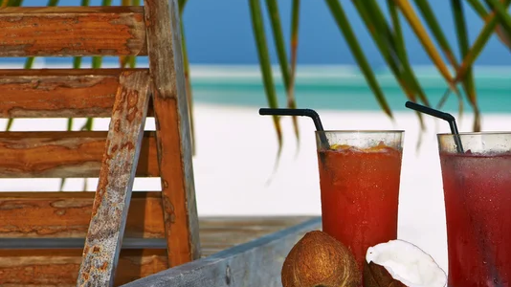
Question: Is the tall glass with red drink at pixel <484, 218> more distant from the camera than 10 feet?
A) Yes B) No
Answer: B

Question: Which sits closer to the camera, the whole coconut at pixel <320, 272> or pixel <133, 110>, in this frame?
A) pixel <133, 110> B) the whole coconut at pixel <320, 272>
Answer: B

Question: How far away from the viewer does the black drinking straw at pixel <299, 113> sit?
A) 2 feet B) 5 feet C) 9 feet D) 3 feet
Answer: B

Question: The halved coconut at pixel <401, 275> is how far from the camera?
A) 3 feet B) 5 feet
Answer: B

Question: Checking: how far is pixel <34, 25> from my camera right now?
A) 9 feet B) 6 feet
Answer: B

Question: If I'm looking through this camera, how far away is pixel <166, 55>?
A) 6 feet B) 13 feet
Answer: A

